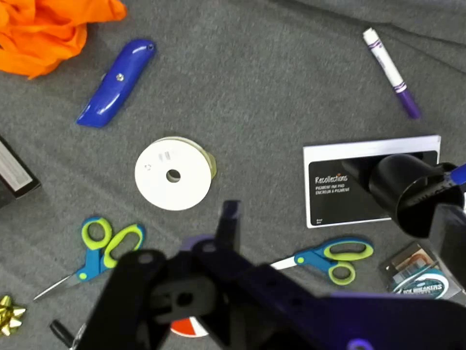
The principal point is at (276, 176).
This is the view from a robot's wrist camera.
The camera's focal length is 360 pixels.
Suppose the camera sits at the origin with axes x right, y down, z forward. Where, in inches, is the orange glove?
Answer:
(-10.1, -6.3, 15.1)
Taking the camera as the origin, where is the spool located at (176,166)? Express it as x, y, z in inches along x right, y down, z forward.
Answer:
(-5.2, -0.6, 18.7)
